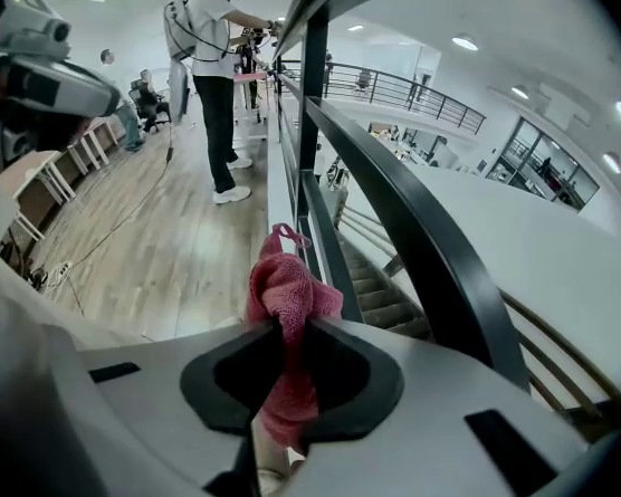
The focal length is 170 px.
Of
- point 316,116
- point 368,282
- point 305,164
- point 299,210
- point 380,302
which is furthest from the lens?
point 368,282

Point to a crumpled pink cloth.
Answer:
(289, 286)

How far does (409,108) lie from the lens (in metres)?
3.862

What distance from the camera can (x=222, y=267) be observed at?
951 mm

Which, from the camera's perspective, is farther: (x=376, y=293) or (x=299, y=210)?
(x=376, y=293)

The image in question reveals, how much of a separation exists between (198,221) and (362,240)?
2822mm

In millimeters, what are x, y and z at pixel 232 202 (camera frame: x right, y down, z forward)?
(-627, -366, 1256)

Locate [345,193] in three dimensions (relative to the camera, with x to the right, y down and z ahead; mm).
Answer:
(834, -1267, 3813)

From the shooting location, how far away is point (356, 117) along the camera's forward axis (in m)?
3.851

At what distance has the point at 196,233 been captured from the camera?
1062 mm

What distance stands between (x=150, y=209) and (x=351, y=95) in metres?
5.288

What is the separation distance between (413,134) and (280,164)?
10735mm

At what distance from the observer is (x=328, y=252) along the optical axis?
0.306 m

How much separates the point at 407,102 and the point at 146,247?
674.5 centimetres

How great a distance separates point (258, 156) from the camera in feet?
5.493

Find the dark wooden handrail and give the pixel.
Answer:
(410, 218)

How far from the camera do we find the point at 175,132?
7.264 ft

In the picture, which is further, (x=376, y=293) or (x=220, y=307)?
(x=376, y=293)

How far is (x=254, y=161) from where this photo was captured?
1.621 m
